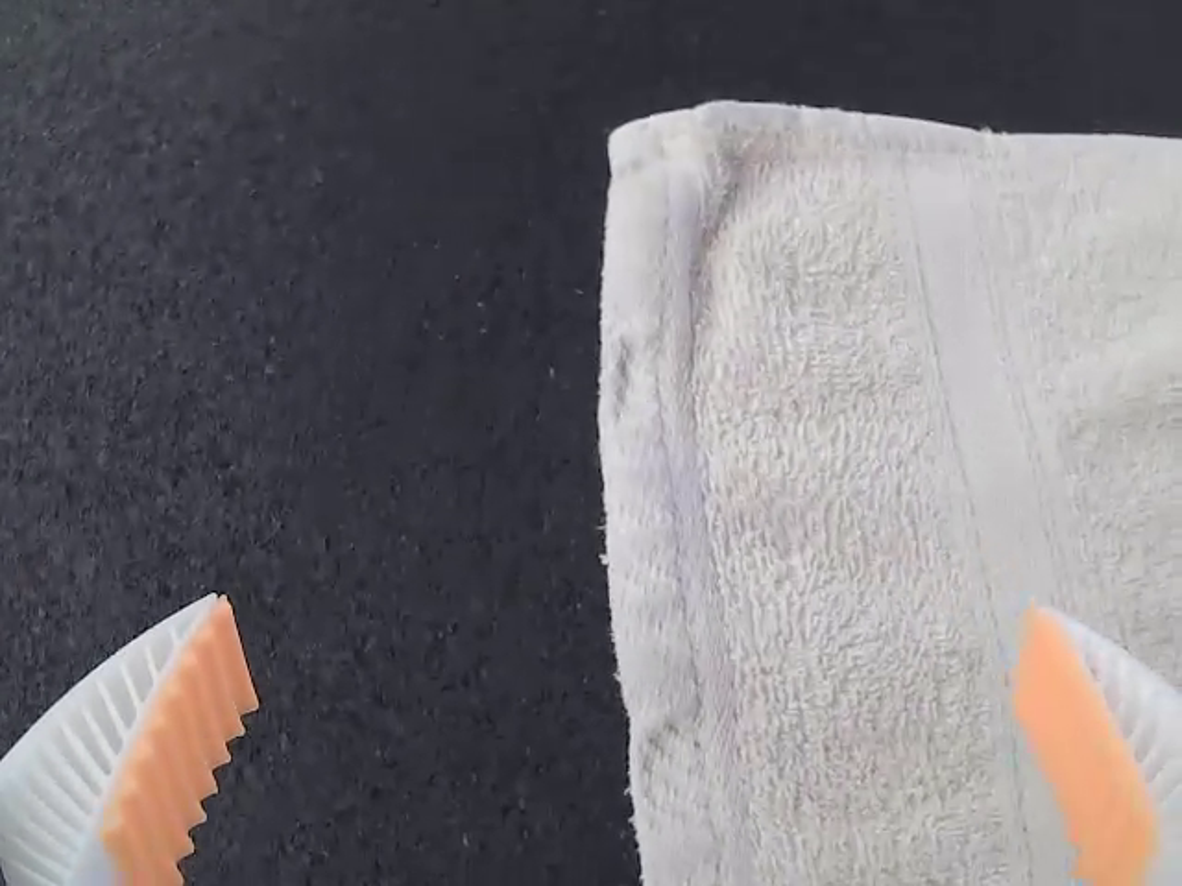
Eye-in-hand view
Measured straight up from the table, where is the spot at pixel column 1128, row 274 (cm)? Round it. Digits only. 0
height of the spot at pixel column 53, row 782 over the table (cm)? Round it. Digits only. 9
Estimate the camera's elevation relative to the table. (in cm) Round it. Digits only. 18
